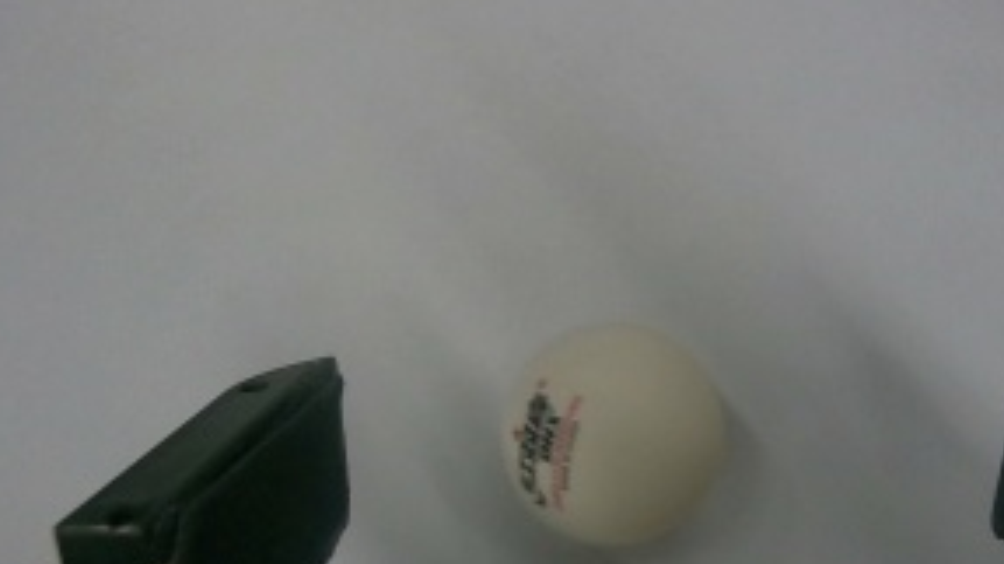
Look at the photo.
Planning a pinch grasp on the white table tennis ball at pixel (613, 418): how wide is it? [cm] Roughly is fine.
The white table tennis ball at pixel (613, 418): about 4 cm.

